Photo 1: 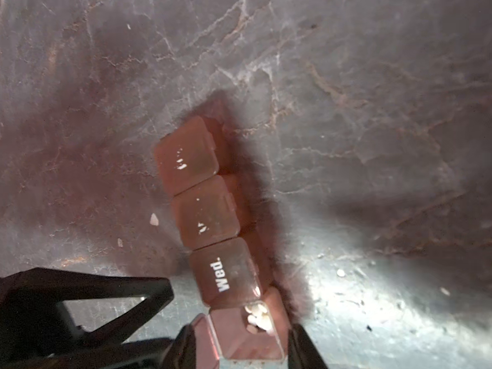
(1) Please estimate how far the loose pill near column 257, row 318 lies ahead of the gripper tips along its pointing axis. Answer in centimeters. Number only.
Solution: 2.9
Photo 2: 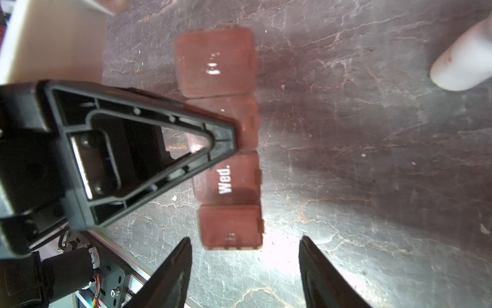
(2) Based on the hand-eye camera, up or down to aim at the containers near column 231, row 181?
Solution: up
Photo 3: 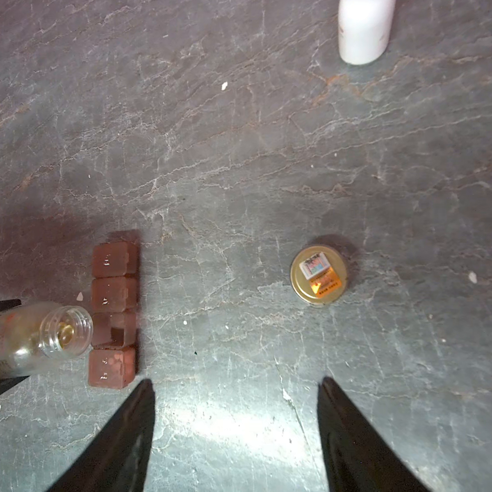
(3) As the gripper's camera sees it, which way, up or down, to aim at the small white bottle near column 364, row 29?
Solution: up
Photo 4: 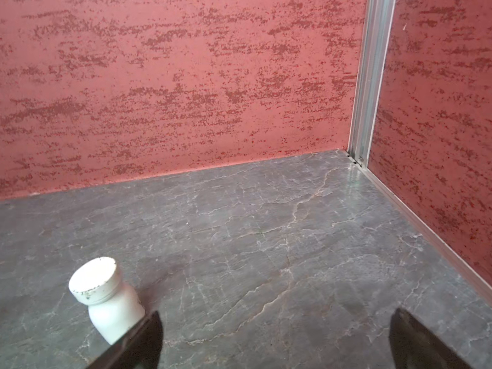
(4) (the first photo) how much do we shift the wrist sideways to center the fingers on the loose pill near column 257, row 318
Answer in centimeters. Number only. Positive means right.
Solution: +1.1
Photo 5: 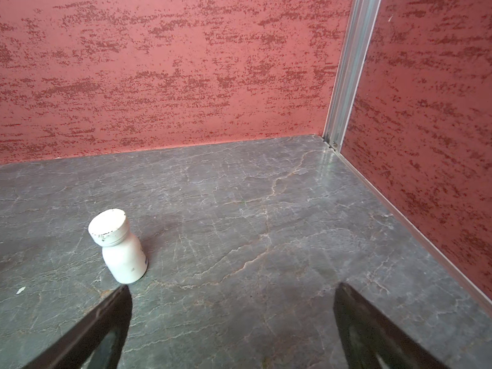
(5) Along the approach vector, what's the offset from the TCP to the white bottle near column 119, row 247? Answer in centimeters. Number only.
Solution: 8.6
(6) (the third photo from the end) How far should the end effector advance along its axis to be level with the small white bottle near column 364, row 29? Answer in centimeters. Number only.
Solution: 15.7
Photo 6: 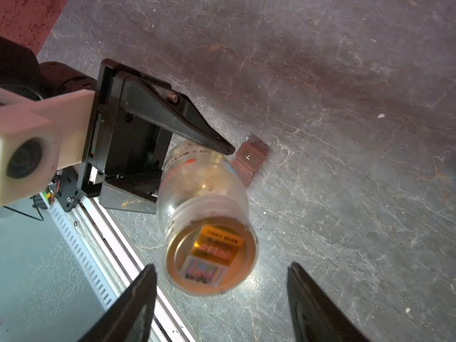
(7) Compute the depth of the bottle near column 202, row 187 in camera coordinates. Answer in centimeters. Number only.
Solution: 9.3
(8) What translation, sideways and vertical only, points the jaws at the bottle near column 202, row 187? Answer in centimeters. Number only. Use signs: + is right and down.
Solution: (-0.6, -3.6)
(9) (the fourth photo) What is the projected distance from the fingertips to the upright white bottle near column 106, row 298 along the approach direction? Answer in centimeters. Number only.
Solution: 6.6
